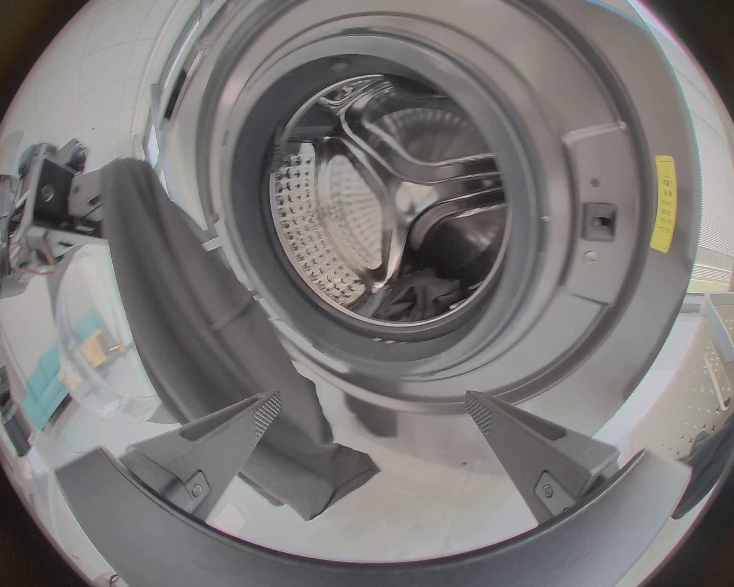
(1) So is point (346,326) further from the camera than 100 mm, would you say? Format: JSON
Solution: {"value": true}
(2) Give the 3D distance separating the drum at (391,221) and point (491,256). Measure in millimeters. Format: JSON
Solution: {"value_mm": 228}
(3) camera to the drum at (391,221) distance pls
Measure in millimeters. Format: JSON
Solution: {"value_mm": 422}
(4) In terms of distance to the camera, which is greater: point (429,455) or point (251,175)? Format: JSON
Solution: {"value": "point (429,455)"}
(5) What's the depth of point (495,188) in this frame? Measure in millimeters. Format: JSON
Solution: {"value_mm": 303}
(6) Which one is closer up, point (491,256) or point (416,351)? Format: JSON
Solution: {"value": "point (416,351)"}
(7) i need the depth for point (392,428)
Measure in millimeters. Format: JSON
Solution: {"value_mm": 298}
(8) Calculate the distance from point (416,351) to point (429,455). Measure in millimeters. Format: JSON
Solution: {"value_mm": 275}
